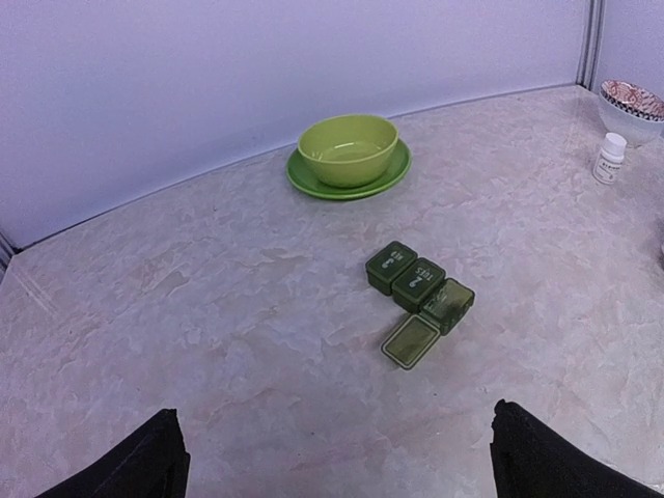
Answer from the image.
real length of the dark green pill box at 395,258 ... 4.3 centimetres
the bowl at 347,149 ↔ the small white bottle at 612,153 distance ... 33.1 centimetres
